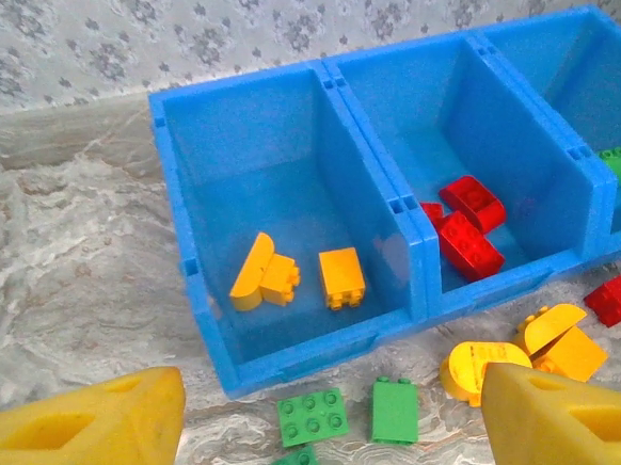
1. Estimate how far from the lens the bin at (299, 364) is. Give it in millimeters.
295 mm
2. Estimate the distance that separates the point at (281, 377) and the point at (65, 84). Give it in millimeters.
444 mm
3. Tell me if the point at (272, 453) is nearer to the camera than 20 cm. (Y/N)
N
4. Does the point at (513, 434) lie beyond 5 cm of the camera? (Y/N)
Y
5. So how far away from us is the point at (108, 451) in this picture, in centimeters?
6.5 cm
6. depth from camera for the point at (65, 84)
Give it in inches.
19.9 in
